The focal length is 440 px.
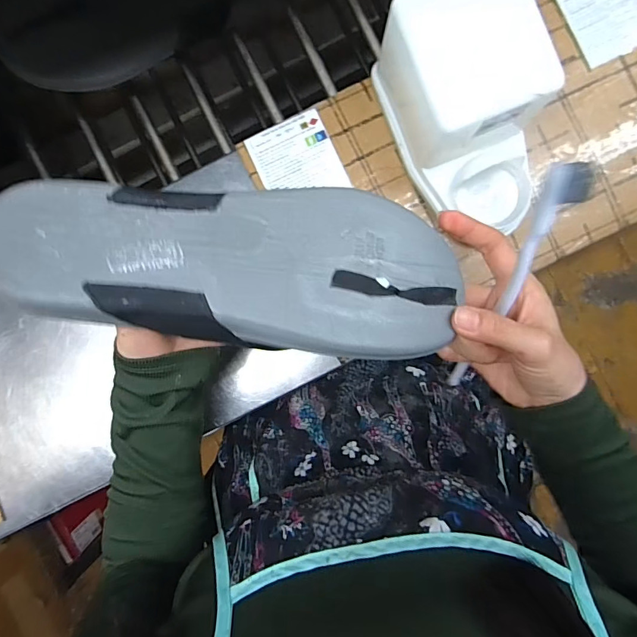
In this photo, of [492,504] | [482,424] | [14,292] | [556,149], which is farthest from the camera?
[482,424]

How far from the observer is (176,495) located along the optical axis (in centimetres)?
34.3

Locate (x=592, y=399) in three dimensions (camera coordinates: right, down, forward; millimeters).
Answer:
(180, 54, 292)

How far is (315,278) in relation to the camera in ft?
0.823

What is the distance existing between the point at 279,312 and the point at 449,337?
0.341ft

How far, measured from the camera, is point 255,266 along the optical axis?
247 millimetres

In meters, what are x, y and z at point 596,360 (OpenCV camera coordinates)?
(0.767, 0.117, 1.226)

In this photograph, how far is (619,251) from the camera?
1233mm

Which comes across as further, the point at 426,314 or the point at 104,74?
the point at 104,74

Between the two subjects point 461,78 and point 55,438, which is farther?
point 55,438

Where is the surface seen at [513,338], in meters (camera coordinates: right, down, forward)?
(0.115, 0.012, 0.260)

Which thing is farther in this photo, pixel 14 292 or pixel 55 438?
pixel 55 438

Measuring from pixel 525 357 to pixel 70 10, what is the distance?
49.1 centimetres

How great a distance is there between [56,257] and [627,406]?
4.786ft

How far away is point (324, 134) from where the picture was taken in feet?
1.373

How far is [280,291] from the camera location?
246mm

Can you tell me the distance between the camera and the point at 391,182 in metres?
0.418

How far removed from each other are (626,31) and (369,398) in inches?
16.83

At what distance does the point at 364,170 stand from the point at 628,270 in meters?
1.146

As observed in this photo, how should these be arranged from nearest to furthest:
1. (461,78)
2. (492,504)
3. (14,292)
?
(14,292) → (492,504) → (461,78)

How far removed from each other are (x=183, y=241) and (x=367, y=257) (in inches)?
4.18

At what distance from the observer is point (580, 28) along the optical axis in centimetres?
42.3

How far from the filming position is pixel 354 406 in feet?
1.445
